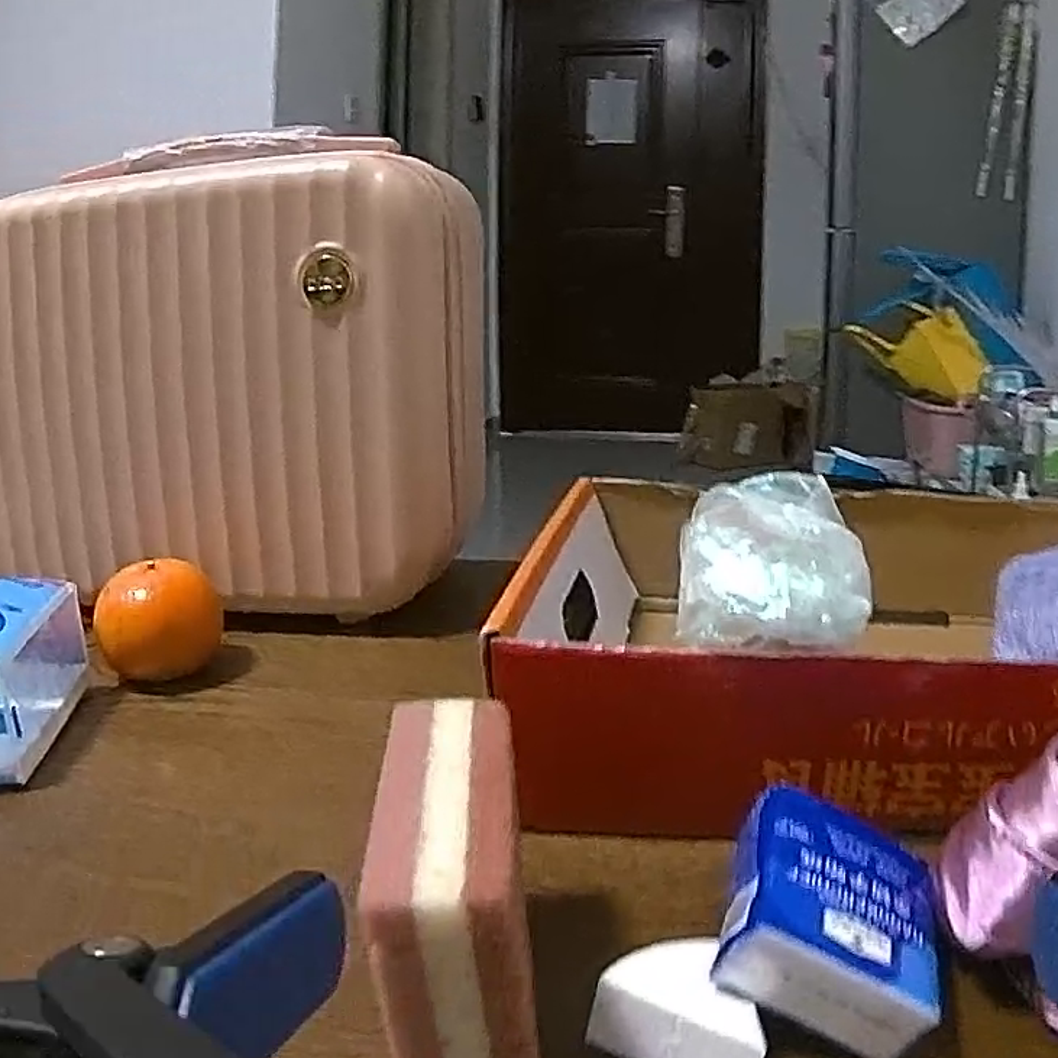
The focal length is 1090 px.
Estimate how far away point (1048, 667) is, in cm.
32.6
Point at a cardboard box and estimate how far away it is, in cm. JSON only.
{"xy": [637, 734], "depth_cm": 34.2}
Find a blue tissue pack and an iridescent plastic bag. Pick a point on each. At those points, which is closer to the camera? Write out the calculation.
Blue tissue pack: at (830, 929), depth: about 25.2 cm
Iridescent plastic bag: at (773, 565), depth: about 32.5 cm
Depths: 25.2 < 32.5
Answer: blue tissue pack
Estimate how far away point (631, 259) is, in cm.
463.7
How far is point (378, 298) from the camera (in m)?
0.466
